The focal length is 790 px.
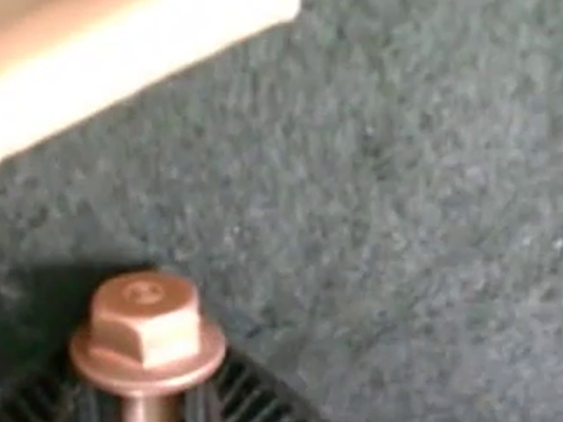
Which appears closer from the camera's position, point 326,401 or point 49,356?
point 49,356

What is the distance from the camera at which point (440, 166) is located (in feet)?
0.412

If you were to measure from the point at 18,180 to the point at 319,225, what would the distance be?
47mm

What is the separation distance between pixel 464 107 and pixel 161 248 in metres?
0.051

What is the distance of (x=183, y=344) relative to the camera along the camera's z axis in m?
0.101

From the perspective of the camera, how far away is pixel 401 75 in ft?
0.391

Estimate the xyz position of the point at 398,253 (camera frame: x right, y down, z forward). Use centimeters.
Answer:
(1.9, 0.7, 13.0)

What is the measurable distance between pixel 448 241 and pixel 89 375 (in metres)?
0.062

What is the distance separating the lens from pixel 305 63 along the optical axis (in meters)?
0.116

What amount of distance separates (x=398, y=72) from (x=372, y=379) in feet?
0.174

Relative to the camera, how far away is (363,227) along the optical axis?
0.416ft

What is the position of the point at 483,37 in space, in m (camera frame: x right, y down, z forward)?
(0.029, -0.025, 0.120)

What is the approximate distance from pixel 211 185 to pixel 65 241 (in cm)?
2.4

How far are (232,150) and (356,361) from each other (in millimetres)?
44

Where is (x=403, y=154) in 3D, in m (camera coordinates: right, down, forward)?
(0.018, -0.009, 0.124)

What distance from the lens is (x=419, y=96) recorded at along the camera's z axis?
121 mm

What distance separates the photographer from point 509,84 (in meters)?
0.123

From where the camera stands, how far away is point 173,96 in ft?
0.372

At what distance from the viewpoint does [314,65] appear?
0.380 ft
